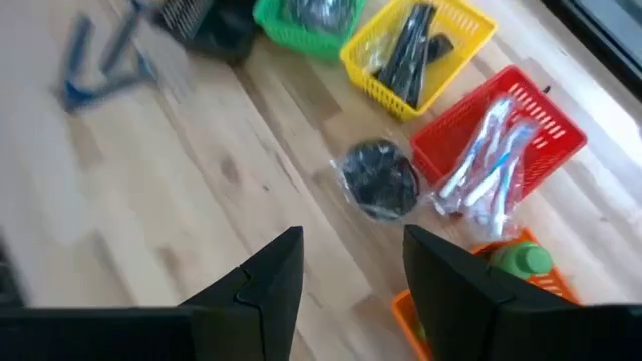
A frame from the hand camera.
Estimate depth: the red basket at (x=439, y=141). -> 0.383 m
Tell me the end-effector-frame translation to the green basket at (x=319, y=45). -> 0.020 m left, 0.071 m up, 0.309 m forward
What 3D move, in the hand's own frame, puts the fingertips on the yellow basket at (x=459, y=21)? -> 0.148 m right, 0.099 m up, 0.333 m forward
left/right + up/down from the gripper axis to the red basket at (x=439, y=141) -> 0.122 m right, 0.036 m down
